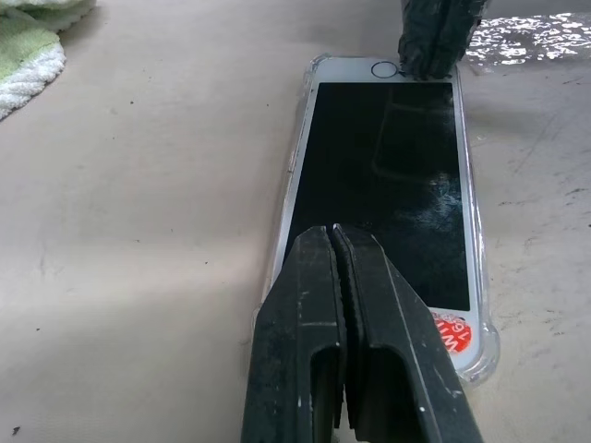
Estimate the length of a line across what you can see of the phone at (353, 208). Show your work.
Actual span ≈ 6.2 cm
Edges: (284, 197), (480, 230)
Apparent span = √((480 - 284)² + (230 - 197)²) = 199 px
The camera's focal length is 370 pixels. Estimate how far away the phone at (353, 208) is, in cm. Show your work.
Depth = focal length × actual span / apparent span = 370 × 6.2 / 199 = 11.5 cm
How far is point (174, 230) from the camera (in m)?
0.12
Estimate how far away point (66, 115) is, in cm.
16.0
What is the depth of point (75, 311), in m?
0.11
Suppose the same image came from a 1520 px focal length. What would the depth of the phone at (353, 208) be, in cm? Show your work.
Depth = focal length × actual span / apparent span = 1520 × 6.2 / 199 = 47.4 cm
